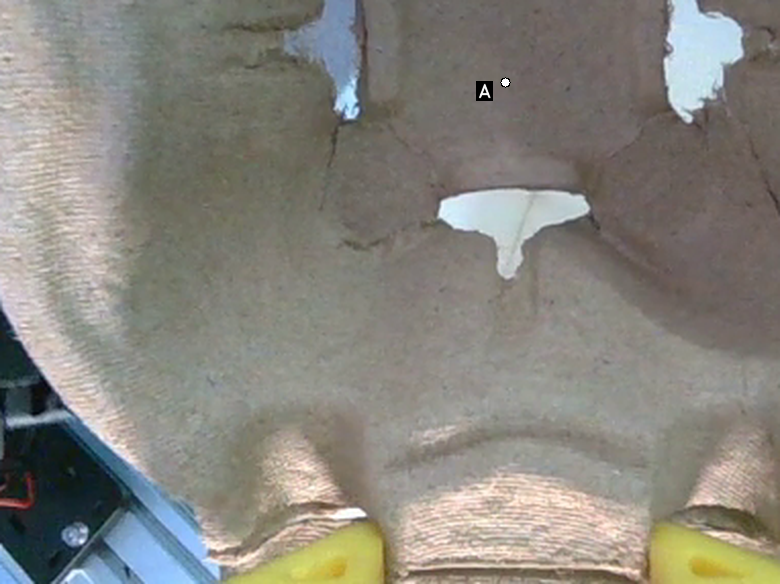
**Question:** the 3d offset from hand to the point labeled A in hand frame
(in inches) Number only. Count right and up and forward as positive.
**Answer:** (-0.1, 1.8, 1.7)

